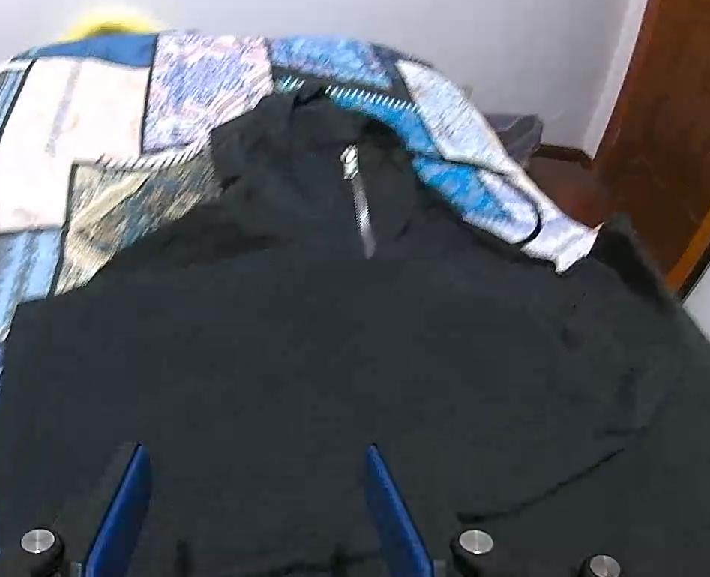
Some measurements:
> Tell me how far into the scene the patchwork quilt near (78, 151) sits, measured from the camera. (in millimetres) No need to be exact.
410
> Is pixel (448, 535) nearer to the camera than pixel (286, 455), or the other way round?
pixel (448, 535)
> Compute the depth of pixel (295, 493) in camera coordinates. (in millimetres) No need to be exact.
200
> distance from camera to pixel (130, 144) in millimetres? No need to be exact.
465
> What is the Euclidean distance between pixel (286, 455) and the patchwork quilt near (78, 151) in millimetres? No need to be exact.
396
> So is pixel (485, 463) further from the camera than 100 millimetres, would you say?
yes
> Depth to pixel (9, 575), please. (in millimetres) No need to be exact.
49
